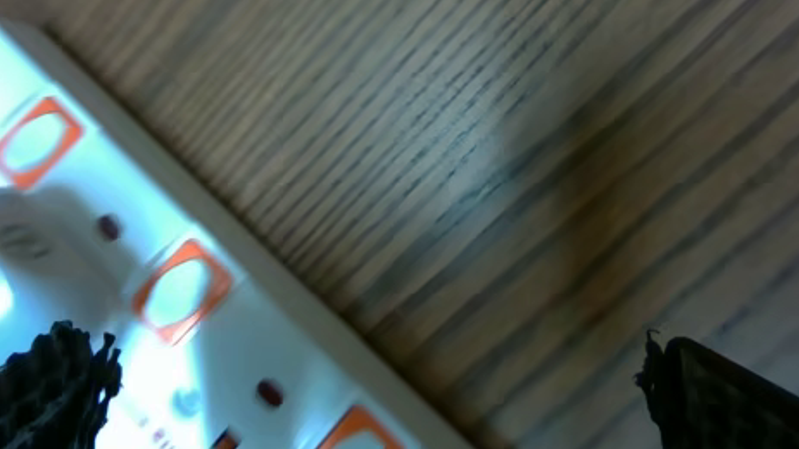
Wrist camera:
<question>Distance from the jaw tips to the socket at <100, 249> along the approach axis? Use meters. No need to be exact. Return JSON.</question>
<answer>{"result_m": 0.04}</answer>
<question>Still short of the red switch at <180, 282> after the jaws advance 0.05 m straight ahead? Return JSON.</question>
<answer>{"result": false}</answer>
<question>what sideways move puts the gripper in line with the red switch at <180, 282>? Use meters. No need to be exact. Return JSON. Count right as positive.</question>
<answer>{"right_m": -0.05}</answer>
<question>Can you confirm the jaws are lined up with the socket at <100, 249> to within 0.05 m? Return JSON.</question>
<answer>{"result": false}</answer>
